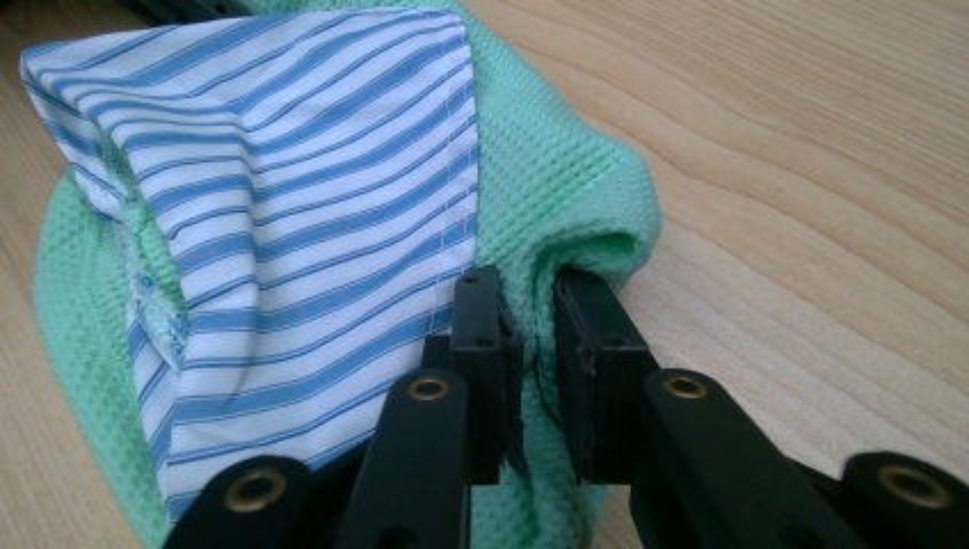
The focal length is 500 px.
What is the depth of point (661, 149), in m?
0.137
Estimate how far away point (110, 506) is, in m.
0.093
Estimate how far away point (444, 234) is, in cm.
10.0
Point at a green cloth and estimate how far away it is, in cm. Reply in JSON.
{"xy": [567, 200], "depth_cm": 9.4}
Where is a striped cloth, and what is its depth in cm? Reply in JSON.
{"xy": [284, 122], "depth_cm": 12.1}
